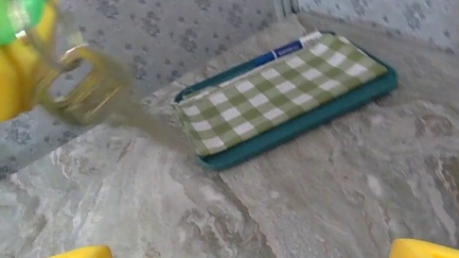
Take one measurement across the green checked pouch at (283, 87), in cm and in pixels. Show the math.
Physical size: about 29.9 cm
Edge pixels: (186, 132), (361, 51)
Size in pixels = sqrt((361 - 186)^2 + (132 - 51)^2) = 193 px
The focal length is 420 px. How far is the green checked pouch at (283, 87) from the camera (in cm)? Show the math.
Depth = focal length * physical size / size in pixels = 420 * 29.9 / 193 = 65.1 cm
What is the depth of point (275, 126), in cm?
57.3
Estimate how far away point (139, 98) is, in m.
0.812
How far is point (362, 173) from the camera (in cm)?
47.7
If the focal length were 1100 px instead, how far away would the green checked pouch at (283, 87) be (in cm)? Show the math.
Depth = focal length * physical size / size in pixels = 1100 * 29.9 / 193 = 170.4 cm
